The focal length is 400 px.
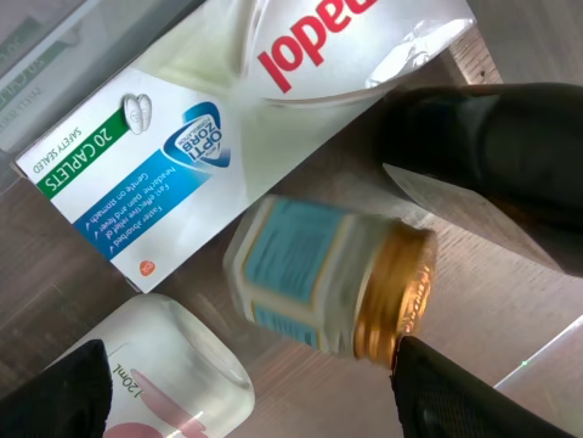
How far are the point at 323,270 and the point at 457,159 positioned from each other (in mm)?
44

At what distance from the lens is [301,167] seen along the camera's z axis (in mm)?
147

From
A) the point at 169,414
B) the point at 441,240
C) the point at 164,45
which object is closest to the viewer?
the point at 164,45

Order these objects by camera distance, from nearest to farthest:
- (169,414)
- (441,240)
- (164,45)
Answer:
(164,45) → (169,414) → (441,240)

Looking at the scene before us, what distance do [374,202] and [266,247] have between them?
0.205 feet

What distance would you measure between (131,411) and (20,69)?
0.371 feet

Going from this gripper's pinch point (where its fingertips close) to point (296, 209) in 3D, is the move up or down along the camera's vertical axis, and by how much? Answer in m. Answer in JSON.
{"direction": "up", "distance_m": 0.037}

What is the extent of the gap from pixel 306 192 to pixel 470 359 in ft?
0.39

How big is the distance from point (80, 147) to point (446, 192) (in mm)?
99

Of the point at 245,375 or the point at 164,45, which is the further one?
the point at 245,375

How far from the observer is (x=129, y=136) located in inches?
3.95

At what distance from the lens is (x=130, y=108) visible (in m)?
0.10

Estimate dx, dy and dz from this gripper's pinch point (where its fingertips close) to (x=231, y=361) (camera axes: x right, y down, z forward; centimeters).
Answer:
(-1.2, 1.7, 4.3)

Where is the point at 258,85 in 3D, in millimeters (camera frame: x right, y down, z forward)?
(-9, -35, 102)

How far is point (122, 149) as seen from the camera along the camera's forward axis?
0.330 ft

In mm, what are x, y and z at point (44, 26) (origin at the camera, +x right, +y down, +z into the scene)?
(-76, -60, 115)

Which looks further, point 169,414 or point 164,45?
point 169,414

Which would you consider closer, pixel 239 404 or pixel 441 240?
pixel 239 404

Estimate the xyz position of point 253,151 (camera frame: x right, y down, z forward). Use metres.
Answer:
(-0.011, -0.018, 0.107)

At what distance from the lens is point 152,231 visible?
10.8 cm

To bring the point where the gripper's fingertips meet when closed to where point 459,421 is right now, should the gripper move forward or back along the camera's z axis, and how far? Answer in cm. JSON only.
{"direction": "back", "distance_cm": 2.5}

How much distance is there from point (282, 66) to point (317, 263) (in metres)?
0.05

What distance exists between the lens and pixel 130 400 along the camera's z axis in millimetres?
119

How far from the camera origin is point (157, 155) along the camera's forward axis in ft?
0.34

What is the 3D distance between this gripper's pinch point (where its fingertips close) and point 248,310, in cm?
2.3

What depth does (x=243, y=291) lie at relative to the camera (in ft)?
0.37

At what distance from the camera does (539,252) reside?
9.6cm
